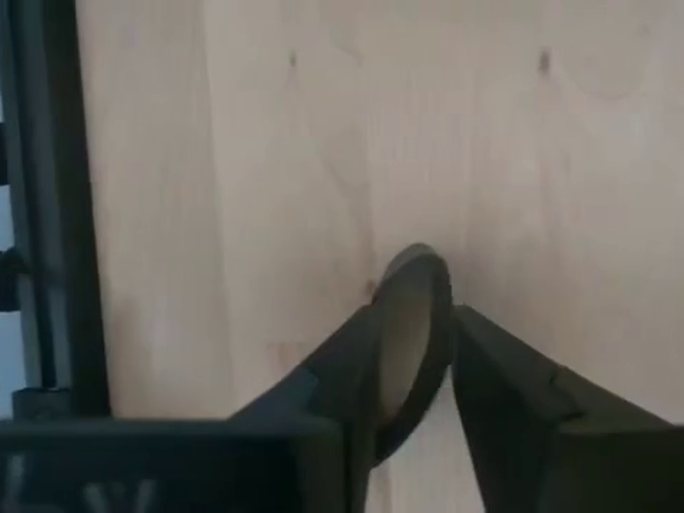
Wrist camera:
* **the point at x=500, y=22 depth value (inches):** 4.6
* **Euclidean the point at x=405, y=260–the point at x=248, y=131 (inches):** 2.4
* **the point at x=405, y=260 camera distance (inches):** 4.9
